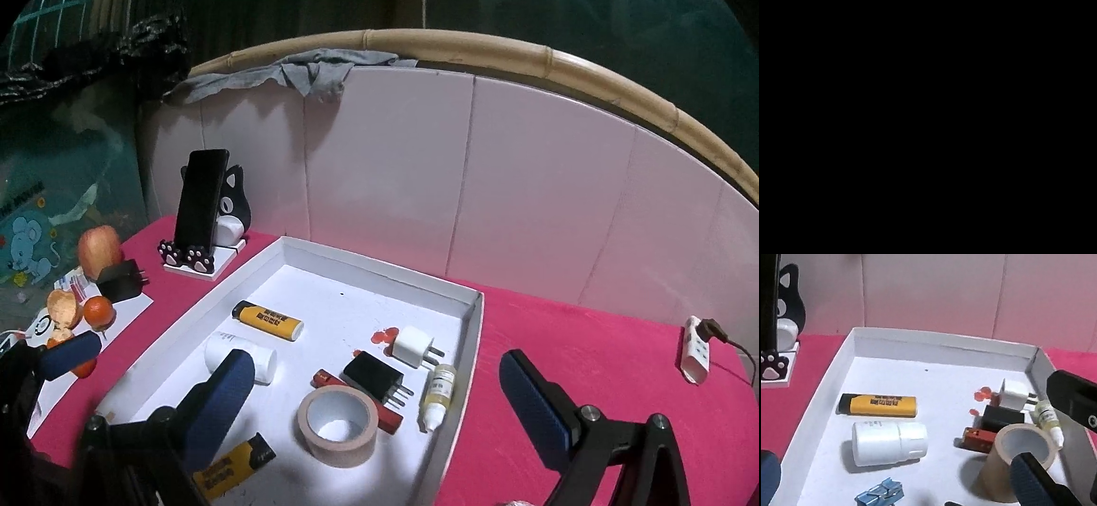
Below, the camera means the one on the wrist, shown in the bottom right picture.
In real life, the white bottle at (886, 448) is about 6 cm long.
From the look of it, the white tray at (817, 409) is 24 cm from the camera.
The camera sees the tape roll at (997, 476) at a depth of 19 cm.
Of the cat-shaped stand at (794, 298) and the white bottle at (886, 448), the more remote from the camera is the cat-shaped stand.
The estimated width of the white bottle at (886, 448) is 4 cm.
